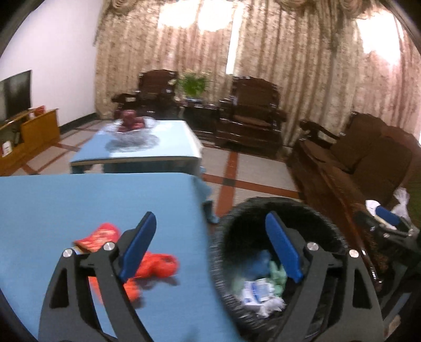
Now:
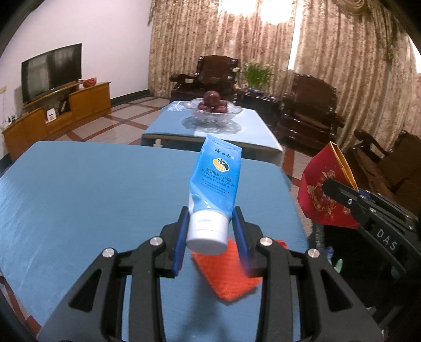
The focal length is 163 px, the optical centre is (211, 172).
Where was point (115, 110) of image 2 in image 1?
[64, 137]
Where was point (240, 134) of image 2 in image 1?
[157, 148]
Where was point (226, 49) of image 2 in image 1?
[165, 62]
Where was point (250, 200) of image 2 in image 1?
[146, 214]
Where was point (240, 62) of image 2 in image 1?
[178, 74]
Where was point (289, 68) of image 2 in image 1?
[228, 72]
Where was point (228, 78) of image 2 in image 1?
[167, 91]
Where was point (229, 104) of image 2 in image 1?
[148, 119]
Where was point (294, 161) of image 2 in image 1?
[238, 164]
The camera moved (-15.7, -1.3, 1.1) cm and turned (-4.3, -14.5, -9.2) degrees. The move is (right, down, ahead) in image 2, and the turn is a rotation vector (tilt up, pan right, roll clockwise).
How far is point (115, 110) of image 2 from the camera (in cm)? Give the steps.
Match in image 1: (64, 137)
Lens distortion: too large to triangulate
Depth by eye ≈ 242.3 cm
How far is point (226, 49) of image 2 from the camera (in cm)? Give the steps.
Match in image 1: (165, 62)
Lens distortion: too large to triangulate
Depth by eye ≈ 214.2 cm
